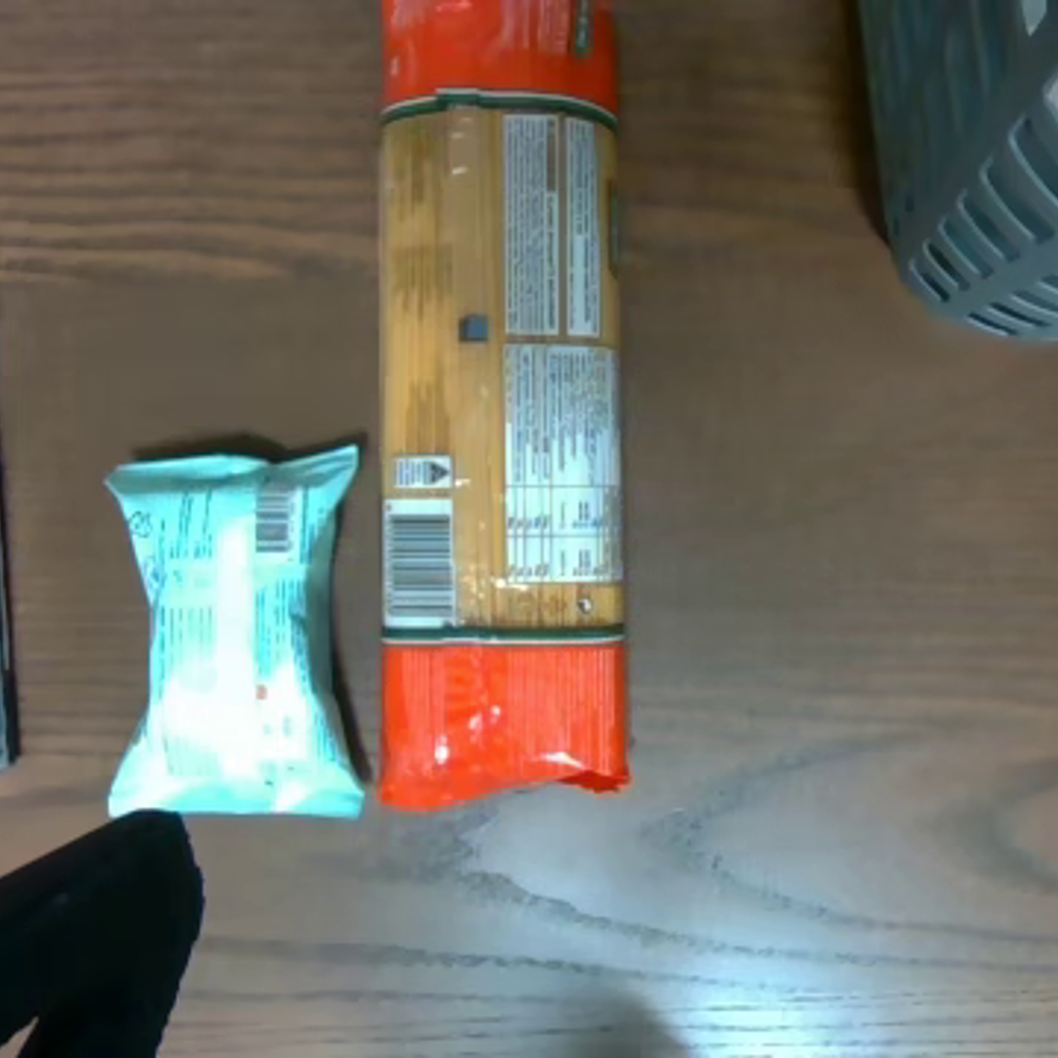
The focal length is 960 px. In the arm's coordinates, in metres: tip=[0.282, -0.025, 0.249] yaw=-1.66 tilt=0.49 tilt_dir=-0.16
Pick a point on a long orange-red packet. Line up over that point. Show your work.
Long orange-red packet: at (501, 283)
Going straight down, the gripper lands at: (616, 652)
Offset right in the image: about -0.040 m
Offset up in the image: about 0.124 m
Image right, in the arm's axes = (cos(yaw), sin(yaw)) = (cos(-1.66), sin(-1.66)) = (-0.089, -0.996)
Image up, in the arm's axes = (-sin(yaw), cos(yaw)) = (0.996, -0.089)
Move = offset right * image right + offset up * image up = -0.040 * (-0.089, -0.996) + 0.124 * (0.996, -0.089) = (0.127, 0.029) m
New position = tip + move = (0.282, -0.025) + (0.127, 0.029) = (0.409, 0.004) m
Distance to move = sqrt(0.127^2 + 0.029^2) = 0.130 m
Lined up before moving (within 0.02 m)? 0.130 >= 0.02, so no
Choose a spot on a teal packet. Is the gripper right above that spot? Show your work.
Teal packet: at (239, 747)
Going straight down, the gripper lands at: (616, 652)
Offset right in the image: about -0.127 m
Offset up in the image: about -0.032 m
Image right, in the arm's axes = (cos(yaw), sin(yaw)) = (cos(-1.66), sin(-1.66)) = (-0.089, -0.996)
Image up, in the arm's axes = (-sin(yaw), cos(yaw)) = (0.996, -0.089)
Move = offset right * image right + offset up * image up = -0.127 * (-0.089, -0.996) + (-0.032) * (0.996, -0.089) = (-0.021, 0.129) m
New position = tip + move = (0.282, -0.025) + (-0.021, 0.129) = (0.261, 0.104) m
Distance to move = sqrt((-0.021)^2 + 0.129^2) = 0.131 m
Lined up (within 0.02 m)? 0.131 >= 0.02, so no
